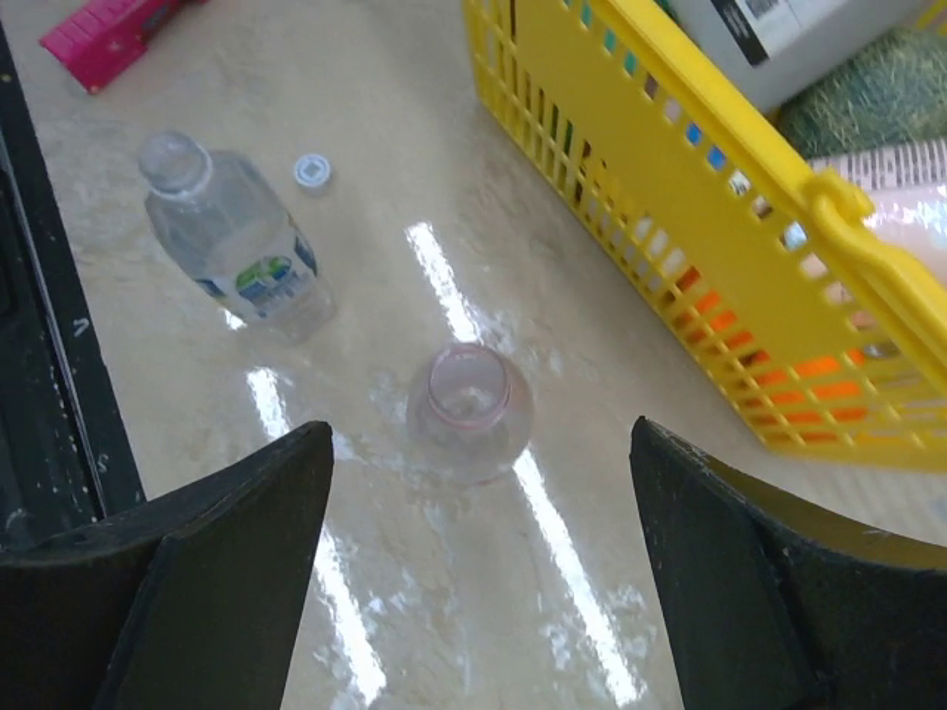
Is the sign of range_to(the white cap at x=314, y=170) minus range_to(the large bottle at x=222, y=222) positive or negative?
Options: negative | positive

positive

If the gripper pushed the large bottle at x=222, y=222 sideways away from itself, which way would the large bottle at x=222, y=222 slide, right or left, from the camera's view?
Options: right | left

left

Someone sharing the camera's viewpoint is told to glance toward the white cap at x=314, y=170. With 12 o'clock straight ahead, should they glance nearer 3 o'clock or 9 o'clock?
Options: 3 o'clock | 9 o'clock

9 o'clock

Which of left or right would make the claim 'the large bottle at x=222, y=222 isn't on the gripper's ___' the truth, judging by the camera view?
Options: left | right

right

